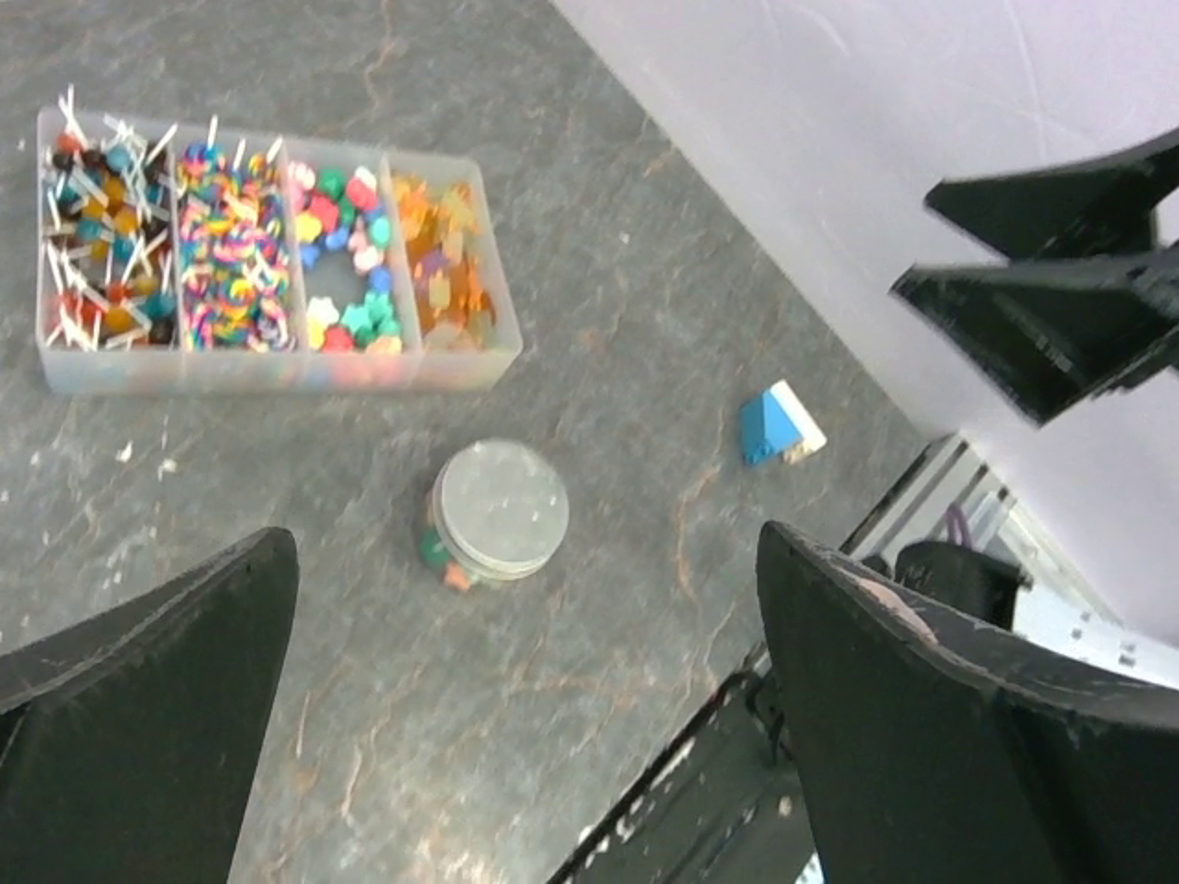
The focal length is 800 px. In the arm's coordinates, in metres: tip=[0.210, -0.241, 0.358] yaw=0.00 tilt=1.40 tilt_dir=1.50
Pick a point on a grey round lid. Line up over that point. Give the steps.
Grey round lid: pixel (501, 488)
Spot straight below the gripper: (288, 767)
Error right in the image ~ 0.097 m
Error up in the image ~ 0.153 m
Image right, in the arm's axes = (cos(yaw), sin(yaw)) = (cos(0.00), sin(0.00)) = (1.000, 0.000)
Image up, in the arm's axes = (-sin(yaw), cos(yaw)) = (0.000, 1.000)
Move = error right * image right + error up * image up = 0.097 * (1.000, 0.000) + 0.153 * (0.000, 1.000) = (0.097, 0.153) m
New position = tip + move = (0.210, -0.241) + (0.097, 0.153) = (0.307, -0.088) m
Distance to move = sqrt(0.097**2 + 0.153**2) = 0.181 m
Lined up already (within 0.02 m)? 0.181 >= 0.02, so no
